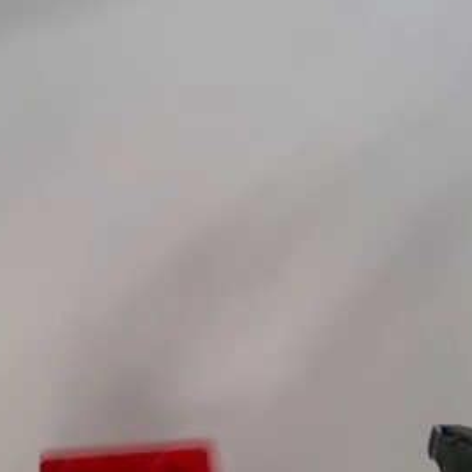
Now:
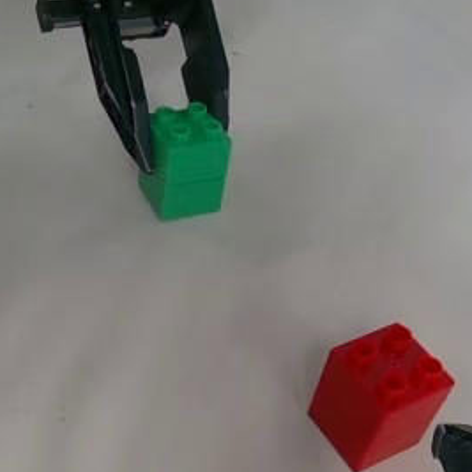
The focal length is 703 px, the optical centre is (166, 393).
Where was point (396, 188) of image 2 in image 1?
[446, 197]
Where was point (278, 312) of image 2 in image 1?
[130, 341]
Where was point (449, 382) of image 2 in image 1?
out of view
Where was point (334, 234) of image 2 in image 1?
[300, 242]
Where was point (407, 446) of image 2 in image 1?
out of view
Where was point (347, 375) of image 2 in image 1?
out of view
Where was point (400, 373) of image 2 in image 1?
out of view
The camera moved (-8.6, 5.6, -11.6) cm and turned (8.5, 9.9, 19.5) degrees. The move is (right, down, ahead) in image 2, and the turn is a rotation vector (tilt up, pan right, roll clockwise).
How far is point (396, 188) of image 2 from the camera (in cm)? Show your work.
Same point in image 1: (446, 197)
Lens distortion: small
With the camera's turn undone = (446, 197) rotated by (-8.5, -9.9, -19.5) degrees = (251, 255)
Parallax in x = 251 - 396 = -145 px
Pixels from centre = 251 - 166 = 85 px
Depth = (focal length × move right - pixels from centre × move ahead) / parallax = (703 × (-8.6) - 85 × (-11.6)) / (-145) = (-6045.8 - (-986)) / (-145) = -5059.8 / (-145) = 34.9 cm
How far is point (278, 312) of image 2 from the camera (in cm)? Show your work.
Same point in image 1: (130, 341)
Lens distortion: small
With the camera's turn undone = (130, 341) rotated by (-8.5, -9.9, -19.5) degrees = (10, 480)
Parallax in x = 10 - 278 = -268 px
Pixels from centre = 10 - 166 = -156 px
Depth = (focal length × move right - pixels from centre × move ahead) / parallax = (703 × (-8.6) - (-156) × (-11.6)) / (-268) = (-6045.8 - 1809.6) / (-268) = -7855.4 / (-268) = 29.3 cm
